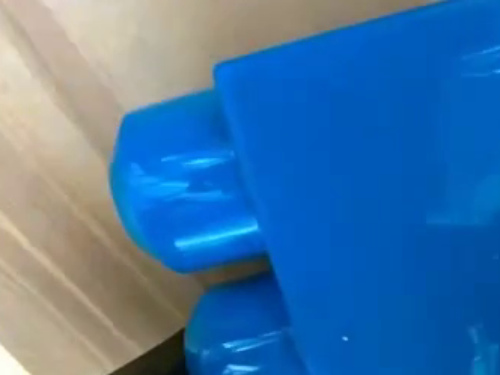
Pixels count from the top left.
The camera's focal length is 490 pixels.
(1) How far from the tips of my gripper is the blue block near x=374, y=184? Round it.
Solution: Around 5 centimetres, I'd say.
